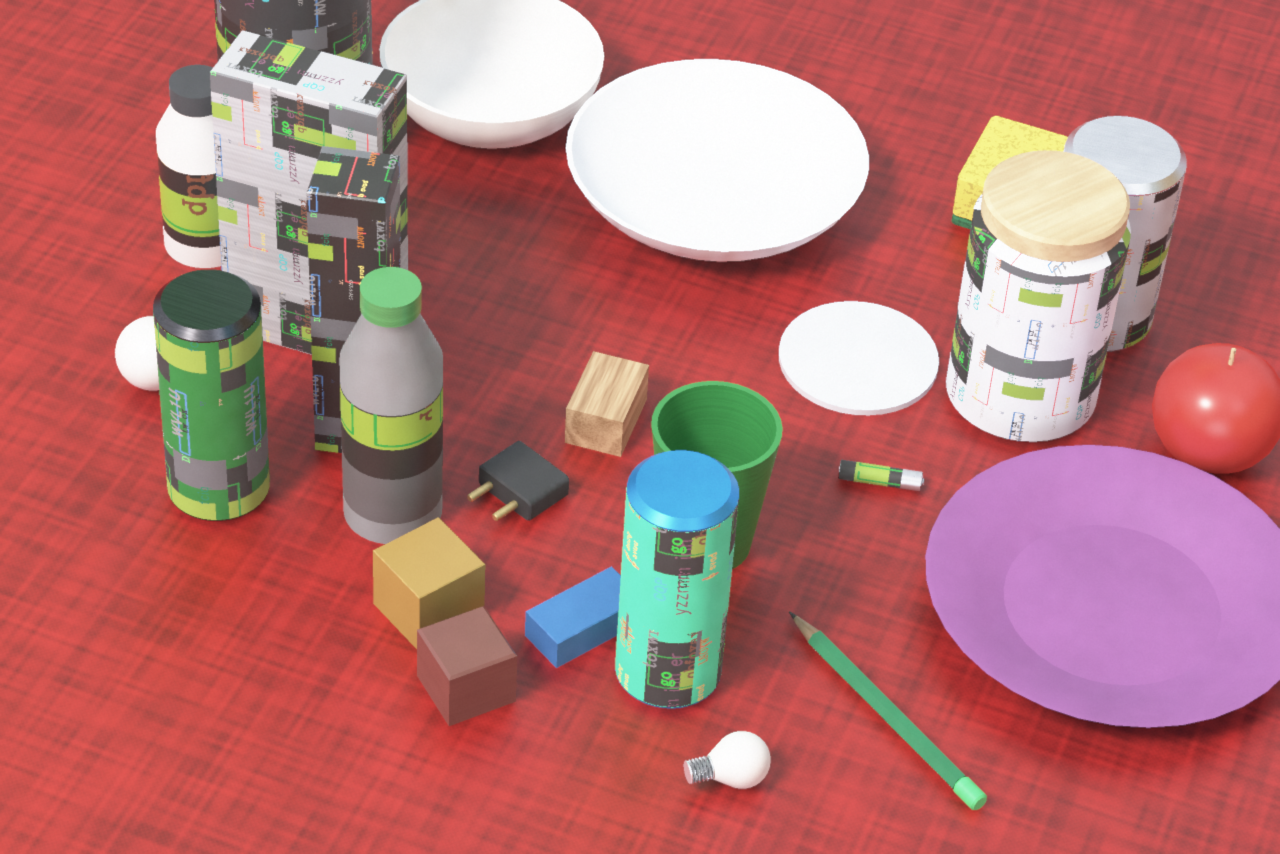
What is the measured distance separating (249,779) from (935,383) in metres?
0.458

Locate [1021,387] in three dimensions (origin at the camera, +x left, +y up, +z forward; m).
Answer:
(-0.202, 0.021, 1.648)

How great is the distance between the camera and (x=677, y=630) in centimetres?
148.9

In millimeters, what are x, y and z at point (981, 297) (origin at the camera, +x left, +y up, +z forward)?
(-179, 68, 1627)

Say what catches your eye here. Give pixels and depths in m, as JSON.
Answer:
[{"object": "coaster", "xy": [858, 358], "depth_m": 1.718}, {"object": "pencil", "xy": [893, 715], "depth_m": 1.526}]

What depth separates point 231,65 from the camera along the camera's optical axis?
1595 mm

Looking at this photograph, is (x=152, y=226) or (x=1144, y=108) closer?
(x=152, y=226)

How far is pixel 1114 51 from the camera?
1939mm

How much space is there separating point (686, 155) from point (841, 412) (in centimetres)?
22.7

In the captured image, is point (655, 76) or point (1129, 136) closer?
point (1129, 136)

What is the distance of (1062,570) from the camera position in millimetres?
1609

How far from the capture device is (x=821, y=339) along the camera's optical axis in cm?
172.8

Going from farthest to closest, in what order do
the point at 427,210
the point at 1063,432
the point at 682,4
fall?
the point at 682,4
the point at 427,210
the point at 1063,432

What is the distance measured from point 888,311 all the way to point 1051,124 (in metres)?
0.211

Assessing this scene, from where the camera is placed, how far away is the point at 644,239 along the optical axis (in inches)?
68.42

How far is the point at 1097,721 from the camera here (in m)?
1.513

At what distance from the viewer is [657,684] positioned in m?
1.518

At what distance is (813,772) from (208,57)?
0.648 meters
